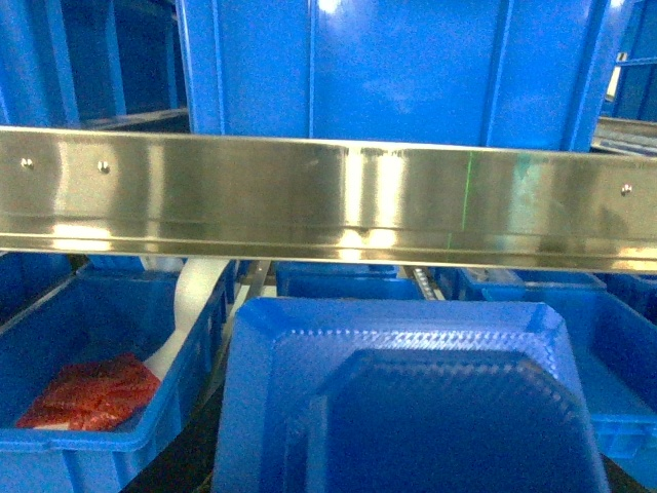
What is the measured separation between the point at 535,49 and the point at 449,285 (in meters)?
0.804

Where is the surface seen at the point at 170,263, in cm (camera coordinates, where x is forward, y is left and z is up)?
(96.8, 39.0, -1.5)

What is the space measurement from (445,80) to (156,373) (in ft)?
2.670

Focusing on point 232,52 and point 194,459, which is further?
point 232,52

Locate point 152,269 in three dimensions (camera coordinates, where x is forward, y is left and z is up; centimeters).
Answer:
(99.9, 44.7, -3.0)

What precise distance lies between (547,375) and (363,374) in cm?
3.1

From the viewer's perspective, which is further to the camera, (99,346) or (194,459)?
(99,346)

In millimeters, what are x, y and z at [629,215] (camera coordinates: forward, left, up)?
(331, -233, 34)

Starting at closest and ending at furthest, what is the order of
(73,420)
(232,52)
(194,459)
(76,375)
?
(194,459), (232,52), (73,420), (76,375)

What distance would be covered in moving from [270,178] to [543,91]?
0.212 metres

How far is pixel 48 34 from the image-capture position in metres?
0.321

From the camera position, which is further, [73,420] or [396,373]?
[73,420]

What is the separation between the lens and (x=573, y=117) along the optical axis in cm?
31.0

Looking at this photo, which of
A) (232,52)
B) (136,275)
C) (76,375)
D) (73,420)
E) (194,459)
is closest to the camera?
(194,459)

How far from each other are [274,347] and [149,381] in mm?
863

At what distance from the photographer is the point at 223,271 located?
925mm

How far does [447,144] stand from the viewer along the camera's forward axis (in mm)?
321

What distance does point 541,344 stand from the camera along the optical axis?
7.3 centimetres

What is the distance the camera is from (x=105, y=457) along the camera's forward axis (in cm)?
51.0

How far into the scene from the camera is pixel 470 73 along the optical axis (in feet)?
0.979

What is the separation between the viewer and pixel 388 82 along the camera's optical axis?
11.79 inches

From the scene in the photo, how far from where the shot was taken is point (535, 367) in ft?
0.229

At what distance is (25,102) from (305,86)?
218 mm
